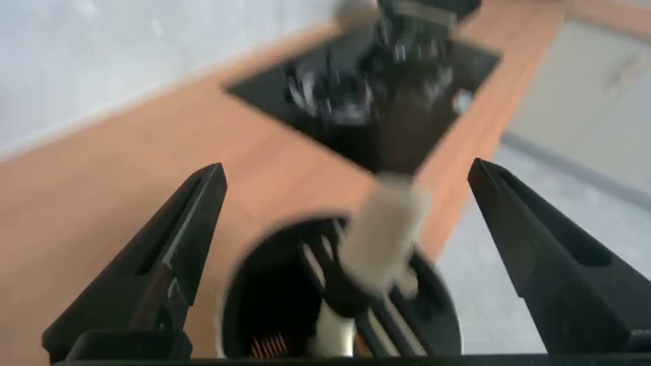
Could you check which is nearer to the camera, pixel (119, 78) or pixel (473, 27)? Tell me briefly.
Closer: pixel (119, 78)
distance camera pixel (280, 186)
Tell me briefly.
20.6 in, roughly.
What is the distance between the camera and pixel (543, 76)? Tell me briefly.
Depth: 62.6 in.
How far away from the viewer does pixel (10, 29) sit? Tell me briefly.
The depth is 16.6 in.
